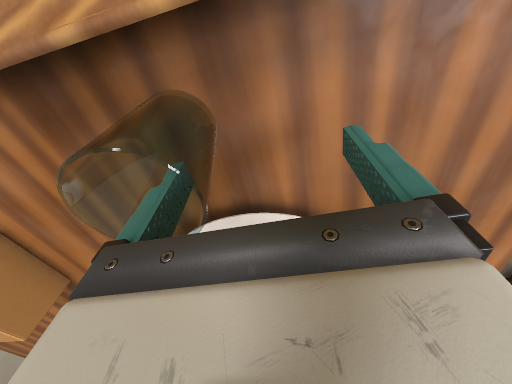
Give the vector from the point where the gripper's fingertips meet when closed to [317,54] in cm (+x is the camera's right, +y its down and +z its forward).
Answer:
(4.1, -7.6, 0.4)

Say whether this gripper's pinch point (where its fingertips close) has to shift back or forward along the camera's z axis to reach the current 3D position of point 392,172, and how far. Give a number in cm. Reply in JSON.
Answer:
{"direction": "back", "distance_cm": 6.1}

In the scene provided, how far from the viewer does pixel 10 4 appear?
0.130m

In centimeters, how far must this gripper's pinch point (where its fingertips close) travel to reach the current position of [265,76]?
6.7

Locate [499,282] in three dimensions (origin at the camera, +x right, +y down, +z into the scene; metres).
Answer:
(0.047, 0.017, 0.040)

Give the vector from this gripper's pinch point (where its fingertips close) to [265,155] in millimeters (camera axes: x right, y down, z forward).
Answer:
(5, -11, 57)

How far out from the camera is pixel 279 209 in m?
0.252

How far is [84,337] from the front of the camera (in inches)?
2.04

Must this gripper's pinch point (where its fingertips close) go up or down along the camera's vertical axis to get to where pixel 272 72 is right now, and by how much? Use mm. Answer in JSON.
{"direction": "up", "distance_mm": 68}

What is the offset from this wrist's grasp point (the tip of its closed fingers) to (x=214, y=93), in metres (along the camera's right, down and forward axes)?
(-0.038, -0.056, 0.022)

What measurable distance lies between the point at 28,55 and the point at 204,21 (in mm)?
104

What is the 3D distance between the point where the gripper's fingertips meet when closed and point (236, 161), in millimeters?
66

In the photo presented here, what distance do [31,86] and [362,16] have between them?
25.9cm

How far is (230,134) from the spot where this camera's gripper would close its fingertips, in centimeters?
5.9

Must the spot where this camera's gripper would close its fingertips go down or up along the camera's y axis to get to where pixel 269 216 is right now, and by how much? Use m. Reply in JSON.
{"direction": "down", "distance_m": 0.052}

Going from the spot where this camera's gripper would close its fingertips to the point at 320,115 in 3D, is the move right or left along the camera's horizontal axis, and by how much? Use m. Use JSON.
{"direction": "right", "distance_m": 0.052}

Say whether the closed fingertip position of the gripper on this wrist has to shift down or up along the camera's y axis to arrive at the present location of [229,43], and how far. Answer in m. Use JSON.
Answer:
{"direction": "up", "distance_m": 0.082}

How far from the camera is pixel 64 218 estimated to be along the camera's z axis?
0.884 feet

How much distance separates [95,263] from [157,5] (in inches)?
4.68

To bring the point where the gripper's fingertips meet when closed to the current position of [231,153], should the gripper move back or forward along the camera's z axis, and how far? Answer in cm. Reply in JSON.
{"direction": "forward", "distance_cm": 5.6}
